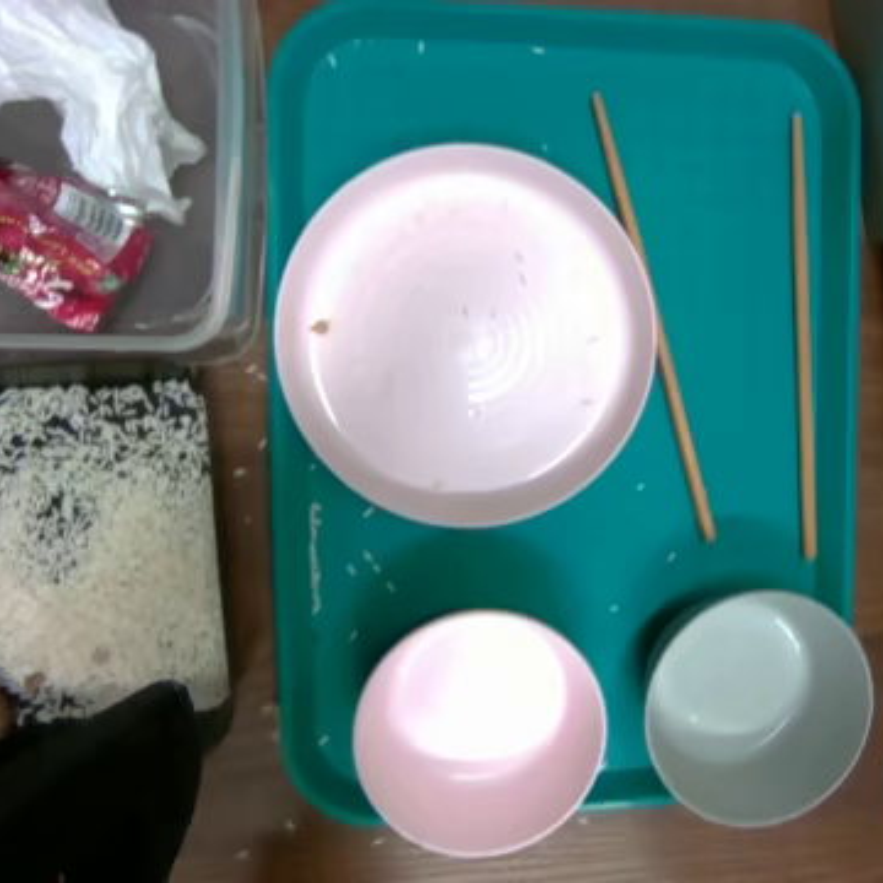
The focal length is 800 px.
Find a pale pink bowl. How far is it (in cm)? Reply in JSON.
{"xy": [484, 710], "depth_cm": 41.6}
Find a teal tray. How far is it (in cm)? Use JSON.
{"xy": [403, 74], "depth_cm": 39.7}
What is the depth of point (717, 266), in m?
0.43
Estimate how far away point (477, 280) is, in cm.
40.6
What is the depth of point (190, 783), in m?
0.10
